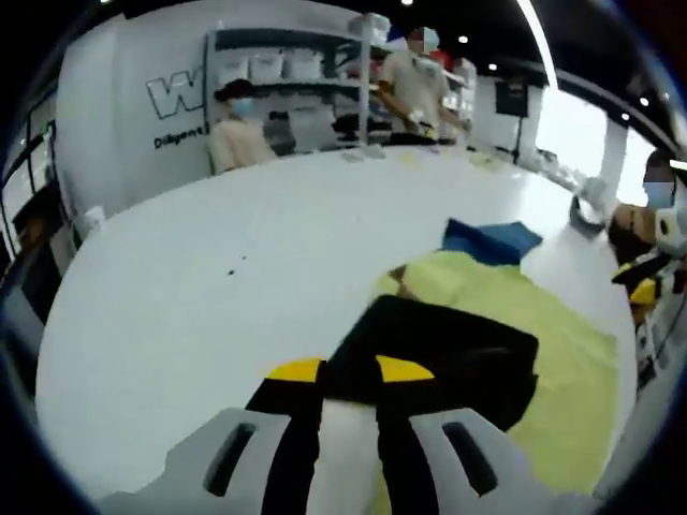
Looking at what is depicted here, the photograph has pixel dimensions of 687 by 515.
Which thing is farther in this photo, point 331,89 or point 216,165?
point 331,89

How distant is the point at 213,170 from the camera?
1933 millimetres

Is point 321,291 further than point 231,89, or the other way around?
point 231,89

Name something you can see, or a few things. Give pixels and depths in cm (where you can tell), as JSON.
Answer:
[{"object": "person", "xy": [649, 231]}, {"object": "template", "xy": [472, 356]}, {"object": "big white table", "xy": [215, 279], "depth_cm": 26.2}, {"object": "blue cloth", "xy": [492, 238], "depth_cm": 30.8}]

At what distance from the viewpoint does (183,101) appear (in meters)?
1.366

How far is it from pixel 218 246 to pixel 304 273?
0.537ft

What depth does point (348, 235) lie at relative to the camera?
13.96 inches

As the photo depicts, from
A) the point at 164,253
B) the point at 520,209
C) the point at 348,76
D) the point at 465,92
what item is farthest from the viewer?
the point at 465,92

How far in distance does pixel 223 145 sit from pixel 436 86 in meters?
1.366

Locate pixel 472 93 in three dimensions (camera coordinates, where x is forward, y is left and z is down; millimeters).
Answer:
(3334, -2595, -3430)

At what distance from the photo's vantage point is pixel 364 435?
13.1 centimetres

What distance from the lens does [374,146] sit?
2.805 ft

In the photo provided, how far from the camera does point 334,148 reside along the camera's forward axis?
1.927m

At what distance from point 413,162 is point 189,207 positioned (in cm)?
79.3

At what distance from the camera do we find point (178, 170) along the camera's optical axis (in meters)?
1.690

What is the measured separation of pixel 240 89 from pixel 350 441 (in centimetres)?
158.2

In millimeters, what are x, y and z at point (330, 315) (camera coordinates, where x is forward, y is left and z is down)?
(228, 19, 60)

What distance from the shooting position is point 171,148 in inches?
60.43
